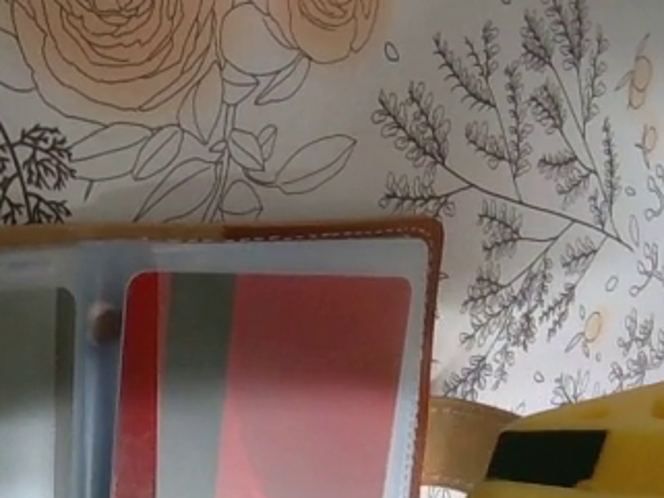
(1) What distance separates point (x=503, y=391) from the camera? Tell me briefly.
Solution: 211 mm from the camera.
(2) Depth of the red credit card near (x=265, y=463) from the viewer? Tell me briefly.
Solution: About 134 mm.
(3) From this vantage point, how far off is point (x=478, y=397)? Answer in a sentence.
Solution: Its depth is about 203 mm.
(4) Which has the larger depth value, point (x=178, y=170) or point (x=454, y=463)? Answer in a sentence.
Solution: It would be point (x=454, y=463).
(5) What's the camera depth reading for point (x=460, y=414)? Tell me briefly.
Solution: Maybe 175 mm.
(6) the depth at point (x=257, y=486)? Tell me briefly.
Solution: 134 mm or so.
(7) I'd like the distance from the camera to point (x=389, y=1). Answer in a sentence.
Solution: It's 156 mm away.
